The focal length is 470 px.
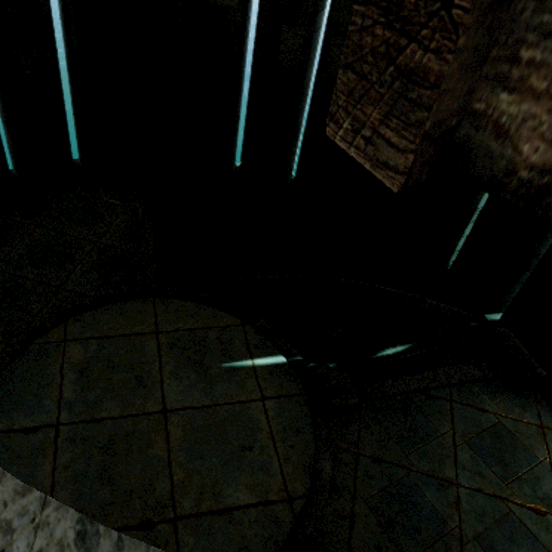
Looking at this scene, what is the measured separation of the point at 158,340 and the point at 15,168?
12.8 feet

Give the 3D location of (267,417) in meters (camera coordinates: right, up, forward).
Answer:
(-0.11, -1.42, 4.88)

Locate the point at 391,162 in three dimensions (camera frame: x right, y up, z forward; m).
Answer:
(0.22, 0.22, 0.94)

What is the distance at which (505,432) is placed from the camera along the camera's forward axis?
525 cm

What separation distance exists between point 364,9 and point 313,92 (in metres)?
6.07

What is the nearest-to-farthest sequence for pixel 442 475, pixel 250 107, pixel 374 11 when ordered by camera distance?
1. pixel 374 11
2. pixel 442 475
3. pixel 250 107

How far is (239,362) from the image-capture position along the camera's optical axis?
17.4 feet

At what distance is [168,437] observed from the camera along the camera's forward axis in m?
4.54

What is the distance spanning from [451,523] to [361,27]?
15.2 feet

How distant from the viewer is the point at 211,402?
16.0 feet

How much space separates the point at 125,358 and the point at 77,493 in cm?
143

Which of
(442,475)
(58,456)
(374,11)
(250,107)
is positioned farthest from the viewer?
(250,107)

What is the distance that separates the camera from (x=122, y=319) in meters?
5.46

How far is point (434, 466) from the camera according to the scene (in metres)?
4.82

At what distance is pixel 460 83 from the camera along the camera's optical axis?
83cm

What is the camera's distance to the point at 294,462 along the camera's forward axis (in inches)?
181

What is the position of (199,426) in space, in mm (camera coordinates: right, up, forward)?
(-777, -1466, 4674)

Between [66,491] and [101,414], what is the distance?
751mm

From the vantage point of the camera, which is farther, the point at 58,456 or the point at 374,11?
the point at 58,456

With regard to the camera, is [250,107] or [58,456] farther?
[250,107]

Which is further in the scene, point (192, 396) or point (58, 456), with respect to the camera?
point (192, 396)

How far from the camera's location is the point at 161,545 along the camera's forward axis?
388 cm

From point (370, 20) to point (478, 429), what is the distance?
515cm
